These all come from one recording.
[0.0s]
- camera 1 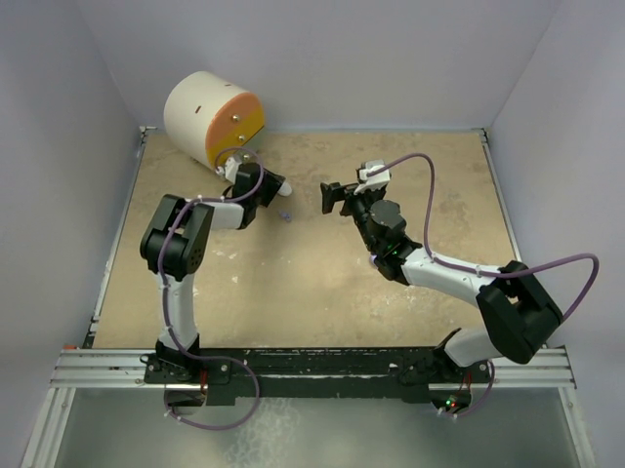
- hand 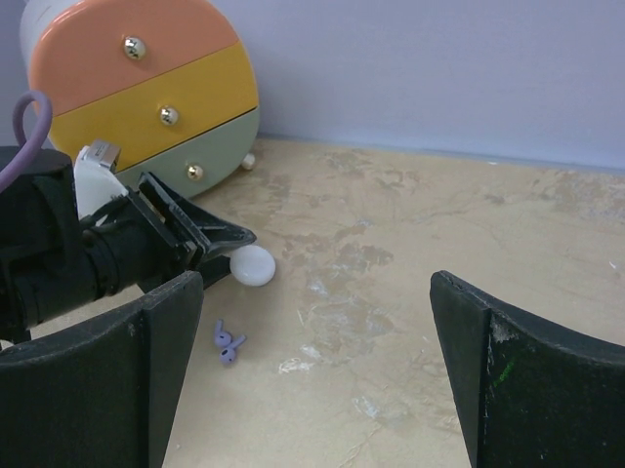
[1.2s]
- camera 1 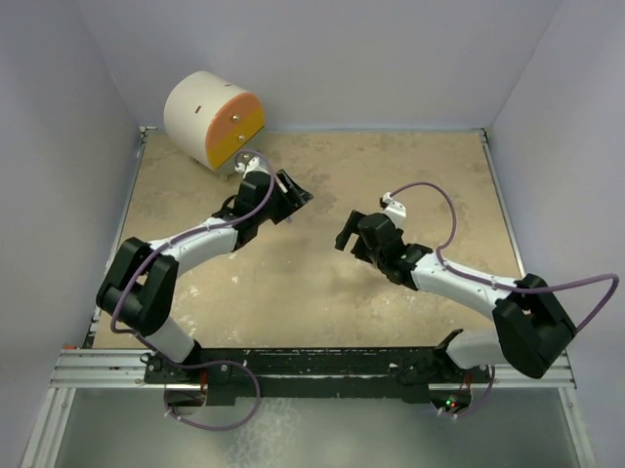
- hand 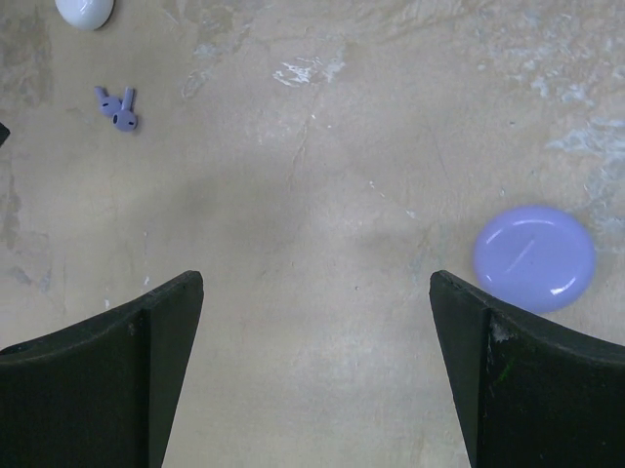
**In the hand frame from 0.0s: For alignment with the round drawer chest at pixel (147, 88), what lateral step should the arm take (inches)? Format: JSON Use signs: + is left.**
{"left_in": 7.0}

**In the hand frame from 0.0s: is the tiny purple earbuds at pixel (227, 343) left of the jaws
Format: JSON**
{"estimate": true}

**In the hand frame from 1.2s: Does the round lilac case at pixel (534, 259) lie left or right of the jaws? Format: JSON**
{"estimate": "right"}

